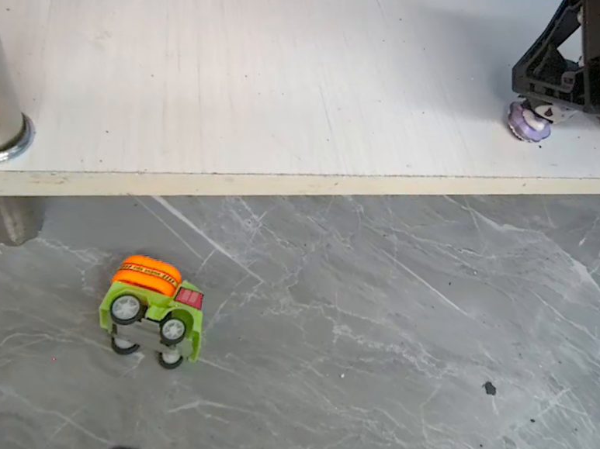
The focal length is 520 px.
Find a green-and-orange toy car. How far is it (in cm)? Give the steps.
Location: (152, 300)
Edges: (105, 296), (201, 327)
Size in the image = √((201 − 105)² + (327 − 296)²) = 101 px
Physical size ≈ 4.4 cm
Distance from the camera = focal length × physical size ÷ size in the image = 520 × 4.4 ÷ 101 = 22.7 cm
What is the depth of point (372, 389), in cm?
27.7
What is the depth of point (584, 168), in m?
0.340
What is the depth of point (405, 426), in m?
0.270
